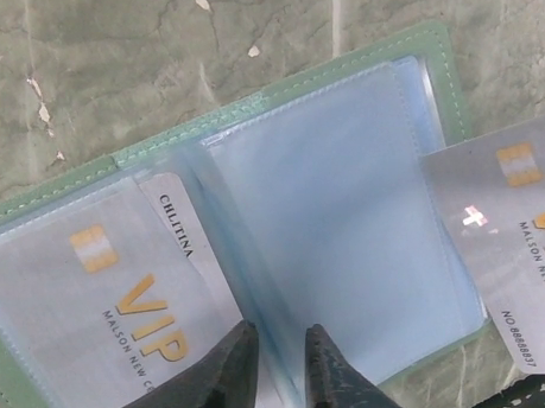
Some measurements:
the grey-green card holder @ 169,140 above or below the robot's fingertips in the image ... Above.
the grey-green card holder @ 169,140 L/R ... Left.
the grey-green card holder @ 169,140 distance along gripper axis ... 0.033 m.
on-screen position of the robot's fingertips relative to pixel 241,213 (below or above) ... Below.
